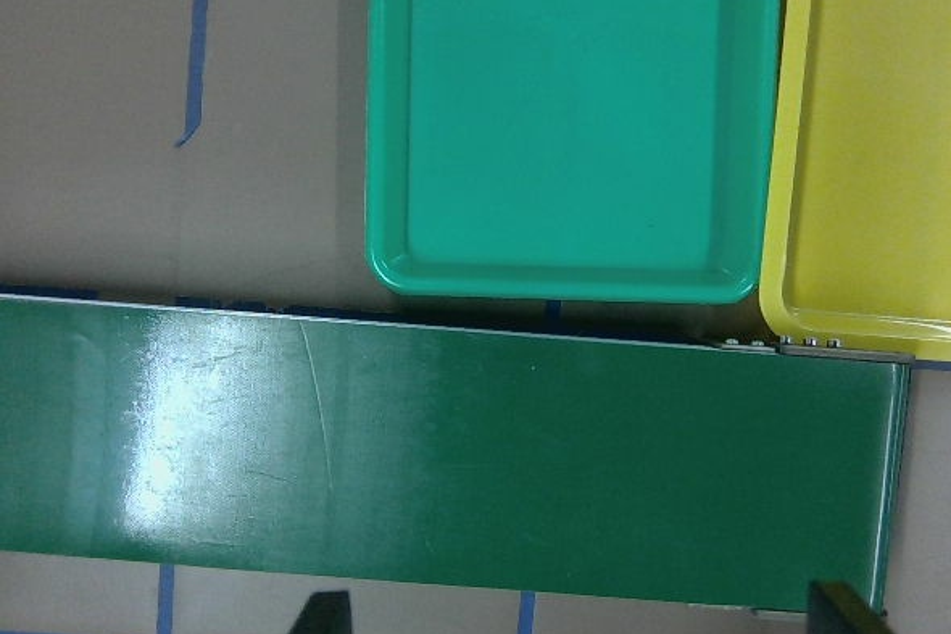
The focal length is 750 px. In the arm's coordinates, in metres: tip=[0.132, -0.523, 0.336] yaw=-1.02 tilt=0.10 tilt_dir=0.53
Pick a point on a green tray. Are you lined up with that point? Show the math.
Green tray: at (571, 97)
Going straight down, the gripper lands at: (541, 427)
Error right in the image ~ 0.026 m
Error up in the image ~ 0.206 m
Image right, in the arm's axes = (cos(yaw), sin(yaw)) = (cos(-1.02), sin(-1.02)) = (0.523, -0.852)
Image up, in the arm's axes = (-sin(yaw), cos(yaw)) = (0.852, 0.523)
Move = error right * image right + error up * image up = 0.026 * (0.523, -0.852) + 0.206 * (0.852, 0.523) = (0.189, 0.086) m
New position = tip + move = (0.132, -0.523) + (0.189, 0.086) = (0.321, -0.437) m
Distance to move = sqrt(0.189**2 + 0.086**2) = 0.208 m
Lined up (within 0.02 m)? 0.208 >= 0.02, so no
